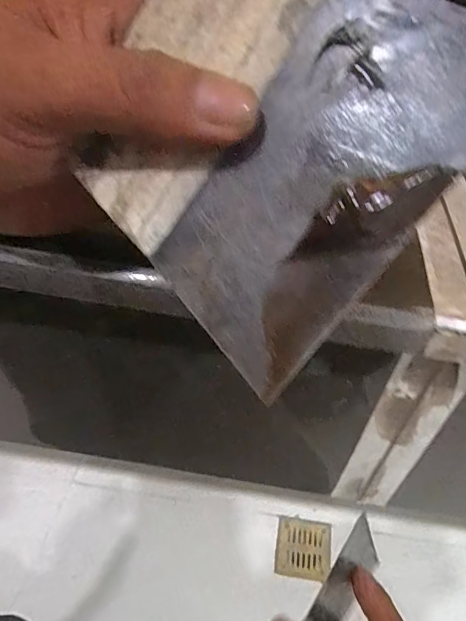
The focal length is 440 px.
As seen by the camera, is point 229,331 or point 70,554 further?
point 70,554

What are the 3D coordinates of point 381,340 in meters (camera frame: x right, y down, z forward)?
(0.062, 0.013, 0.178)

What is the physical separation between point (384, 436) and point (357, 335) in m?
0.109

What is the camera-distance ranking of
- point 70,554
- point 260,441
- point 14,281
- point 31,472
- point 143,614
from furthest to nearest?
point 31,472 → point 70,554 → point 143,614 → point 260,441 → point 14,281

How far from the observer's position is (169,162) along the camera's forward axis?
0.130m

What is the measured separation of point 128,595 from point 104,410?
0.667 metres

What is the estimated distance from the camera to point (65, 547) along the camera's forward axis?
0.859 meters

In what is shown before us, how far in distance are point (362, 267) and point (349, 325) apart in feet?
0.212

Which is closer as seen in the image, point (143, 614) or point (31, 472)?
point (143, 614)

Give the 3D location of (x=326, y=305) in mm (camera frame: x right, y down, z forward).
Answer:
(26, -1, 119)

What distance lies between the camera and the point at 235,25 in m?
0.121

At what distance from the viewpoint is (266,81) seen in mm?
122

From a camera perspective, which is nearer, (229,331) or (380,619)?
(229,331)

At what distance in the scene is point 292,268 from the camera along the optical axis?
12.1 centimetres

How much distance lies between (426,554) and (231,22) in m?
0.998

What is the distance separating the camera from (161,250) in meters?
0.133

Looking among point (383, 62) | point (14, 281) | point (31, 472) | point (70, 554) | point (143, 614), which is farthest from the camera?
point (31, 472)

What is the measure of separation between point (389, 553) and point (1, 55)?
0.993 meters

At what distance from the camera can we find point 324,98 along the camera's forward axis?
115 mm

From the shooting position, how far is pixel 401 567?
2.713 feet

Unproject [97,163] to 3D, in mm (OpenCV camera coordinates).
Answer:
(-40, -44, 138)

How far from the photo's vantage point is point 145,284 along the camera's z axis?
0.184 m

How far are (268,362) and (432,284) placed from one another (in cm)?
10.1
